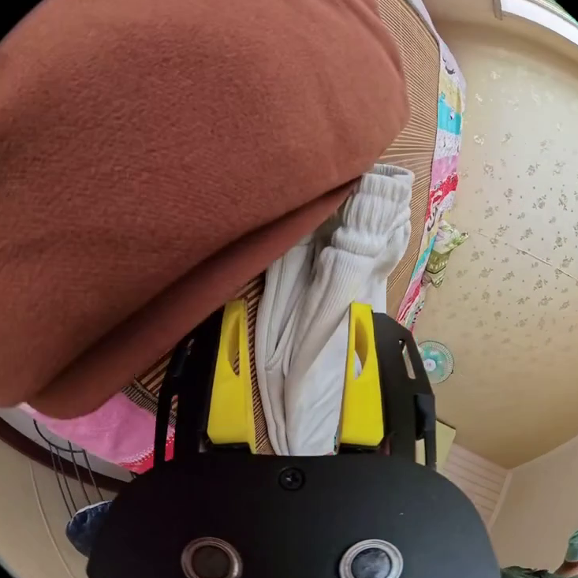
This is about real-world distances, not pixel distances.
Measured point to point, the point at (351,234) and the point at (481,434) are 124.9 inches apart.
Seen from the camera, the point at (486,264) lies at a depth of 42.9 inches.
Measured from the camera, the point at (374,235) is 5.5 inches away.
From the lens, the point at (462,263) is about 47.7 inches away.
